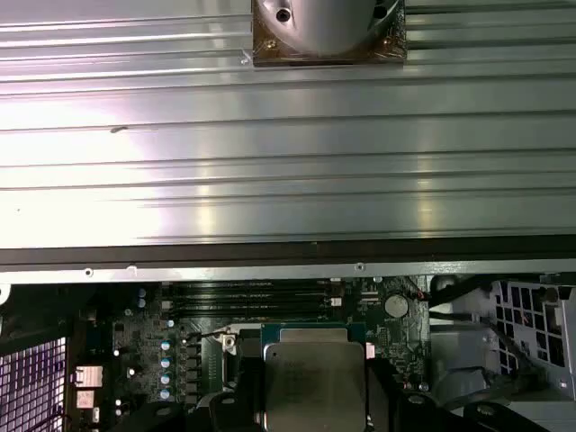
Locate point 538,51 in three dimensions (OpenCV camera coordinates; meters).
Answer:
(0.261, -0.176, 0.365)

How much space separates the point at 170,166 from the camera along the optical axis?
368 millimetres

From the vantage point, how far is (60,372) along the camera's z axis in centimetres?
28.1

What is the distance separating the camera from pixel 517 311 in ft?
0.954

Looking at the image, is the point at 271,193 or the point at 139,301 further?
the point at 271,193

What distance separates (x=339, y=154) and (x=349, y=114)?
0.140 ft

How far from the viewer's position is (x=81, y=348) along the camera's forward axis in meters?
0.304

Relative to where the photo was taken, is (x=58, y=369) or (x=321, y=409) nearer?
(x=321, y=409)

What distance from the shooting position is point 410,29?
1.224ft

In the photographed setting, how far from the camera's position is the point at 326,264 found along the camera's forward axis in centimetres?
17.7

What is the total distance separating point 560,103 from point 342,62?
0.738 feet

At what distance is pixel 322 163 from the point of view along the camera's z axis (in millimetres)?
363

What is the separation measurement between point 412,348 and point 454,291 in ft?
0.220

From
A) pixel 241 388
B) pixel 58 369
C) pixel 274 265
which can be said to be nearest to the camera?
pixel 241 388

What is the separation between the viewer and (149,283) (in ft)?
1.071

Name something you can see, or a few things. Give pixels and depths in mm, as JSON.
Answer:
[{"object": "cpu", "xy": [314, 373], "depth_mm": 147}]

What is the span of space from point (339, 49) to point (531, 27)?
20.4cm

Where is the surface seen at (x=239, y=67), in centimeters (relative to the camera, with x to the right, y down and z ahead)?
(-4.9, -16.3, 37.4)
